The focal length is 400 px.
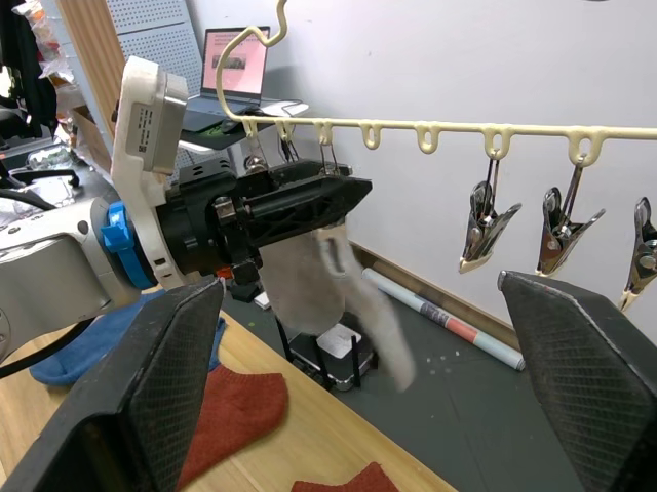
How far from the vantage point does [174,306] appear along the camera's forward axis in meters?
0.079

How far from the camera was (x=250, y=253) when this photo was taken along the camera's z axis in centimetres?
21.5

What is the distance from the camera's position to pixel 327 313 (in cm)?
28.5

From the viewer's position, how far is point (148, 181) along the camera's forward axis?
0.638ft

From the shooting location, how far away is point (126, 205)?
0.643 feet

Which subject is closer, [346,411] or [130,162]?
[130,162]

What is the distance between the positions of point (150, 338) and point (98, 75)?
20.39 inches

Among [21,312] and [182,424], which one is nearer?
[182,424]

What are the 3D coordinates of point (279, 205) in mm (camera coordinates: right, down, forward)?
(-26, -19, 212)

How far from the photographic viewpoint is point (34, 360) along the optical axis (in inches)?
9.41

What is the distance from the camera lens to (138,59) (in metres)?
0.174

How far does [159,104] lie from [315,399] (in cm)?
32.1

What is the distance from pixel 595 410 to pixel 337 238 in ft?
0.590

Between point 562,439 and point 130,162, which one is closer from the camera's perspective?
point 562,439

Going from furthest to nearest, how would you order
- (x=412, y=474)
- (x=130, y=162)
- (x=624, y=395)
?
(x=412, y=474)
(x=130, y=162)
(x=624, y=395)

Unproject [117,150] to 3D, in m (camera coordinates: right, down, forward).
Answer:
(-0.097, -0.042, 0.182)

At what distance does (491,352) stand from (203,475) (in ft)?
3.401

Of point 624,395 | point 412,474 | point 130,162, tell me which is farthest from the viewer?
point 412,474

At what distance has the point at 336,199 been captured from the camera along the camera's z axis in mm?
219

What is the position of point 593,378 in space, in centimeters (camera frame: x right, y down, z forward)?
(4.6, 2.4, 6.9)

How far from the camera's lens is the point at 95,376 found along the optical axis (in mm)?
63

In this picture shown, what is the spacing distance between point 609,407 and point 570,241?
13.9 cm

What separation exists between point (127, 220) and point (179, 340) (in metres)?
0.159
